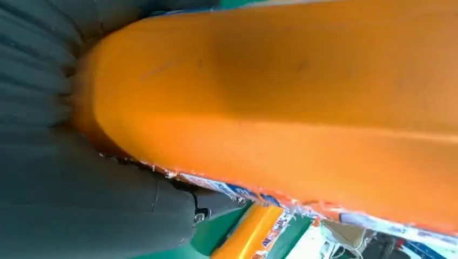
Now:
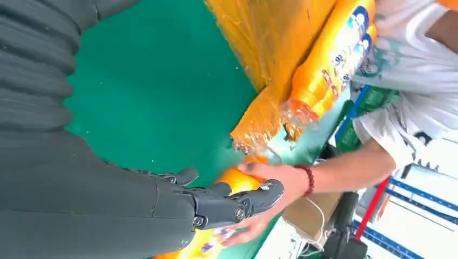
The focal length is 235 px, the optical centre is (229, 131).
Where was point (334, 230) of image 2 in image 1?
[375, 238]
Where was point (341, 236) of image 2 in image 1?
[384, 245]
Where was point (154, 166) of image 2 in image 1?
hidden
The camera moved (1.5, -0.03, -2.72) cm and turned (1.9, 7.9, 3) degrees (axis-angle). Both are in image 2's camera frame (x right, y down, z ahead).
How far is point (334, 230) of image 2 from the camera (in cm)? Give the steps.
Match in image 1: (375, 238)
Lens distortion: small
With the camera's turn undone = (375, 238) rotated by (-1.9, -7.9, -3) degrees = (340, 233)
Parallax in x = 340 − 334 = 6 px, too small to triangulate
Depth ≈ 79.6 cm
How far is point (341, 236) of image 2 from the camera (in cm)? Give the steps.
Match in image 1: (384, 245)
Lens distortion: small
With the camera's turn undone = (384, 245) rotated by (-1.9, -7.9, -3) degrees = (348, 238)
Parallax in x = 348 − 341 = 7 px, too small to triangulate
Depth ≈ 75.4 cm
